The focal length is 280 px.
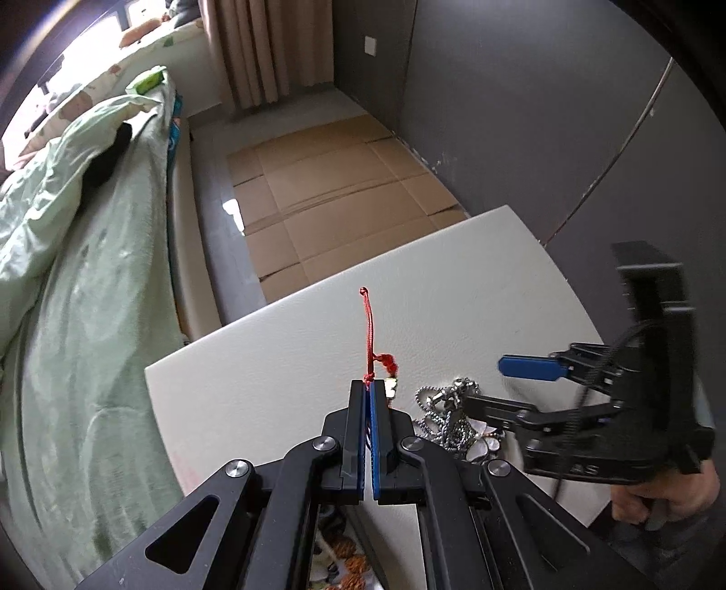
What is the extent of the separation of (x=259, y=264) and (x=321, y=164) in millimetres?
463

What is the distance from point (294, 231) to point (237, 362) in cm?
66.5

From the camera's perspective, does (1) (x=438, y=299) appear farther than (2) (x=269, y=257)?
No

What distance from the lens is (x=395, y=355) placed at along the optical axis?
22.5cm

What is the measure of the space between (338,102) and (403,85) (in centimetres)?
51.3

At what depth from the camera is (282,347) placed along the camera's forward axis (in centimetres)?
22.3

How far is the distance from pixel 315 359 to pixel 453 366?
11.4 centimetres

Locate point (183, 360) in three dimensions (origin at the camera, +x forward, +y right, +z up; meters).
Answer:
(0.213, -0.165, -0.041)

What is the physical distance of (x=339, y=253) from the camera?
2.547ft

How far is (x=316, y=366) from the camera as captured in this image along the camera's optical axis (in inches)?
8.64

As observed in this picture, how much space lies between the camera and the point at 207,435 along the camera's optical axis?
19.2 centimetres

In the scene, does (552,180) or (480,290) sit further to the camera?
(552,180)

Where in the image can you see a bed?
(81,282)

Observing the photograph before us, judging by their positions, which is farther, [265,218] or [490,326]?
[265,218]

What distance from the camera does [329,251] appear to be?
778 mm

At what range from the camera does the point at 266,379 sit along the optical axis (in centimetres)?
21.3

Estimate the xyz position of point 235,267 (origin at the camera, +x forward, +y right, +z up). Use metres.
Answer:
(0.757, -0.385, 0.142)

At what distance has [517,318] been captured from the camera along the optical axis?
9.39 inches
